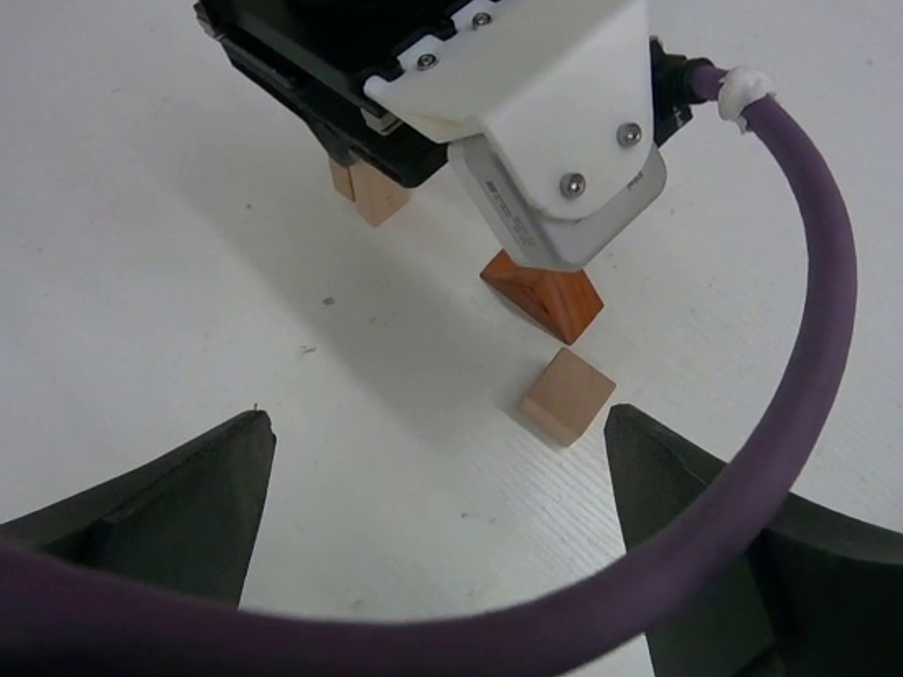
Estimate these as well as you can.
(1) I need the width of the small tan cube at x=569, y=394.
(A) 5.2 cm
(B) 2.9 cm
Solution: B
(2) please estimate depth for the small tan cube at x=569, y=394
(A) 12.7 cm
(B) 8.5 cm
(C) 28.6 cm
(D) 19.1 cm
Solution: C
